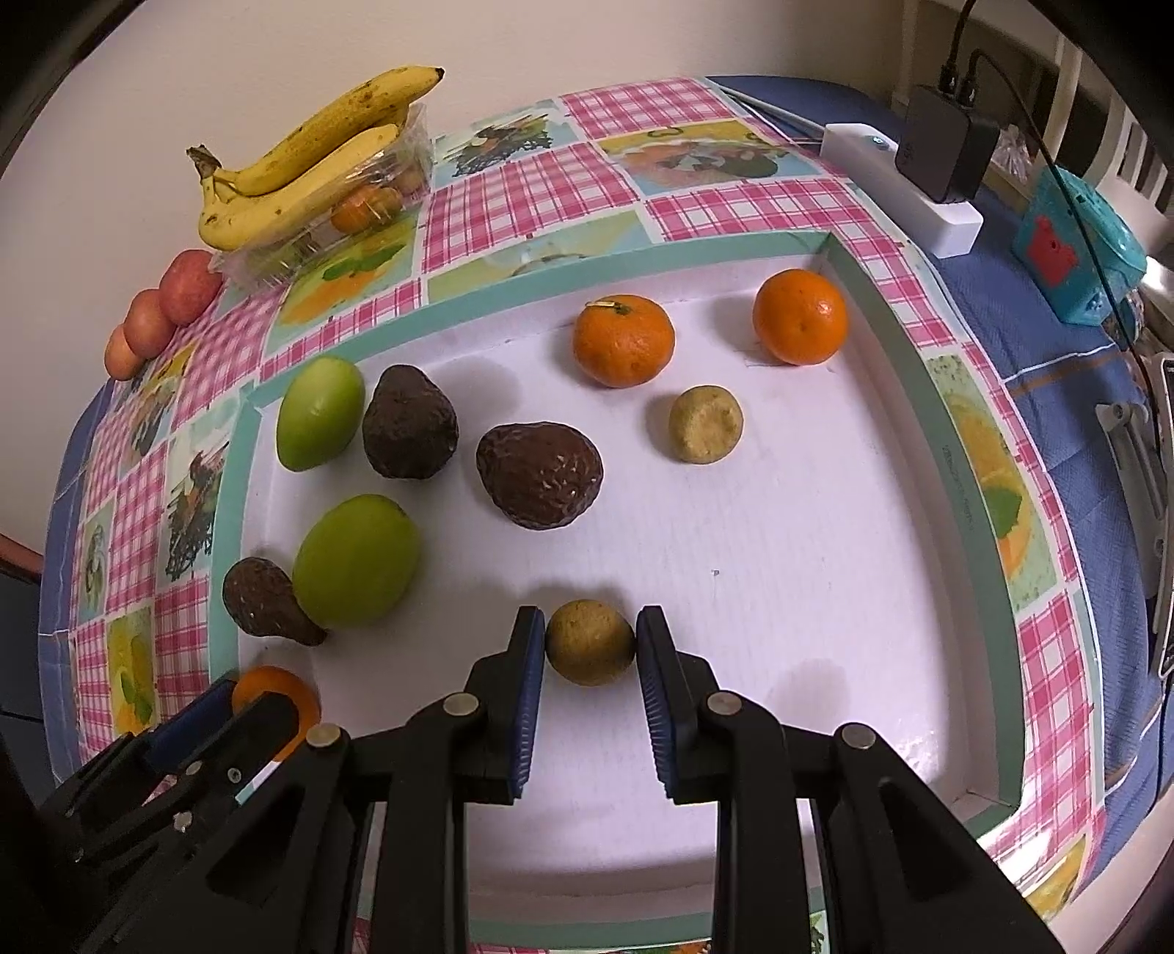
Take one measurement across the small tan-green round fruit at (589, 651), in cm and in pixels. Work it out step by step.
Real size ≈ 2.5 cm
Opposite edges: (589, 599), (589, 687)
Apparent size = 687 − 599 = 88 px
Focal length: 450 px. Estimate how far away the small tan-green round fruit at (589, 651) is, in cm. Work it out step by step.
Depth = focal length × real size / apparent size = 450 × 2.5 / 88 = 12.8 cm
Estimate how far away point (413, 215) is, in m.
0.25
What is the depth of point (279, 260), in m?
0.24
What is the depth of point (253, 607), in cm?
13.8
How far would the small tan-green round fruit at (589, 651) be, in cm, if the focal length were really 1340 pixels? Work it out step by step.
Depth = focal length × real size / apparent size = 1340 × 2.5 / 88 = 38.1 cm
